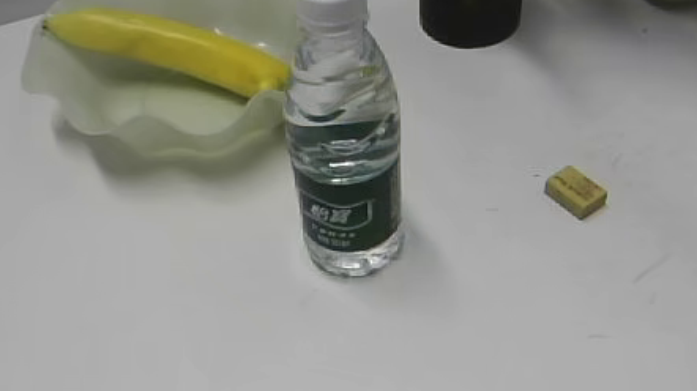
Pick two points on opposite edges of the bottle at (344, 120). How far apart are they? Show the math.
True size ≈ 5.5 cm
Endpoints: (286, 122), (399, 120)
Size in pixels = sqrt((399 - 286)^2 + (122 - 120)^2) = 113 px
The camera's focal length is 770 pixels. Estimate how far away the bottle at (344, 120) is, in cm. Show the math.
Depth = focal length * true size / size in pixels = 770 * 5.5 / 113 = 37.5 cm
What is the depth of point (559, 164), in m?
0.50
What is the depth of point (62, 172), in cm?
51.6
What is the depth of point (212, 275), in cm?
45.6
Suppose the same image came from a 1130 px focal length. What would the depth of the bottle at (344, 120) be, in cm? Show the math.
Depth = focal length * true size / size in pixels = 1130 * 5.5 / 113 = 55.0 cm
